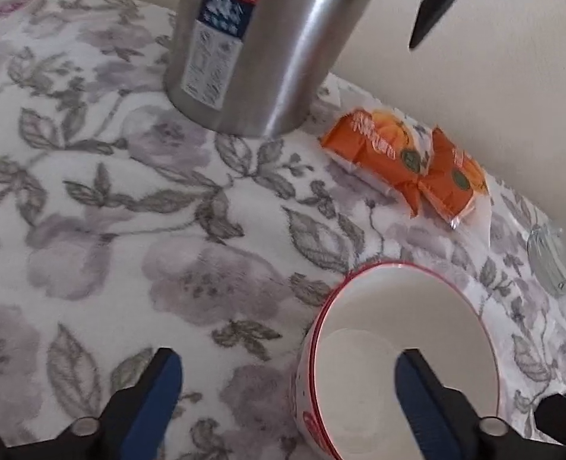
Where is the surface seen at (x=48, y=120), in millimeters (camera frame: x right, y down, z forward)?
(-169, -82, 217)

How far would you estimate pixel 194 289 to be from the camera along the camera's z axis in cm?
19.4

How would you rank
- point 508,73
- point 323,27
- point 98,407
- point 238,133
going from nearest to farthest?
point 98,407 → point 323,27 → point 238,133 → point 508,73

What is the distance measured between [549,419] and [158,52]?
0.386m

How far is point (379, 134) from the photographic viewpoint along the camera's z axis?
26.5cm

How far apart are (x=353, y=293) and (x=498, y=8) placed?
340mm

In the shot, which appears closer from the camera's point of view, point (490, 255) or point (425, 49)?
point (490, 255)

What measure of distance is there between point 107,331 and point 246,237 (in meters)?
0.098

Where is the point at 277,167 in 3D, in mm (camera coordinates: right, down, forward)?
(-4, -46, 264)

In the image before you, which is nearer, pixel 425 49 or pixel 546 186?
pixel 425 49

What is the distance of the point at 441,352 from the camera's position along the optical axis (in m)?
0.188

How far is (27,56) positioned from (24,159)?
134 mm

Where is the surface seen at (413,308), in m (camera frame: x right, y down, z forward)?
(0.073, 0.043, 0.192)

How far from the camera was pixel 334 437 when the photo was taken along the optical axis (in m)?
0.176

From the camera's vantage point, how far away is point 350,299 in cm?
18.0

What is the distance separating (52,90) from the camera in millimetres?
232

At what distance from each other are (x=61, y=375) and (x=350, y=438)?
0.158 m

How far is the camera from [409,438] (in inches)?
7.21

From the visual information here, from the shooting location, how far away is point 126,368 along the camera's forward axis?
16.0 cm

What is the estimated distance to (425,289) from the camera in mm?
183

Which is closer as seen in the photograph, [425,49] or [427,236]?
[427,236]

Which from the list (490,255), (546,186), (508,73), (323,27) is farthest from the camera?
(546,186)

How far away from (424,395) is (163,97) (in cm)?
26.8
